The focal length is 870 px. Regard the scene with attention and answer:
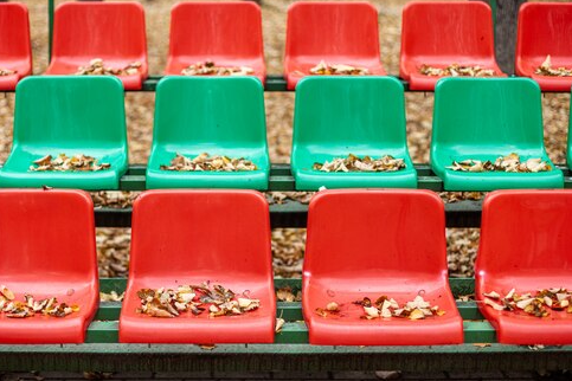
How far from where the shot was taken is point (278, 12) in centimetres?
972

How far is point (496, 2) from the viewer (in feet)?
20.8

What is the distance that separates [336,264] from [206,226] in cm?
57

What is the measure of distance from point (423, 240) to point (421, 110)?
5313 millimetres

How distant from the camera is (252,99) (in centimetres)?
453

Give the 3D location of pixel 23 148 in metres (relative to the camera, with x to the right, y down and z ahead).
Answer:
(-1.37, -0.22, 4.52)

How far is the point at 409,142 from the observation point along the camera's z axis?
794 cm

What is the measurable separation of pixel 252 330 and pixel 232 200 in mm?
616

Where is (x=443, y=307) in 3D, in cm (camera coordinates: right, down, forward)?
(62, 46, 344)

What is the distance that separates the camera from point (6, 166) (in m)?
4.30

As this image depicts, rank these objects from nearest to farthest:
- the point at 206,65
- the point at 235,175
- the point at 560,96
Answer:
the point at 235,175
the point at 206,65
the point at 560,96

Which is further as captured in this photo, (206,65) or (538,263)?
(206,65)

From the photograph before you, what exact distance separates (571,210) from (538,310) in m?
0.49

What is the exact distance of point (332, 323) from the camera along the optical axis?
320 cm

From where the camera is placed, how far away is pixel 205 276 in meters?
3.63

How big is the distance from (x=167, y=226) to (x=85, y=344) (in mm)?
609

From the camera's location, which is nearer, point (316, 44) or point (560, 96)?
point (316, 44)

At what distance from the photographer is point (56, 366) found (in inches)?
137

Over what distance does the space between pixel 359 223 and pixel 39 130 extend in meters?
1.91

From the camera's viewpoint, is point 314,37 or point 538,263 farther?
point 314,37

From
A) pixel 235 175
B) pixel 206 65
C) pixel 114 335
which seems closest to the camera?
pixel 114 335

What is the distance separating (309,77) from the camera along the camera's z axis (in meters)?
4.51

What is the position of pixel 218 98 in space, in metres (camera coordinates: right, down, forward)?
(-0.35, -0.48, 4.55)
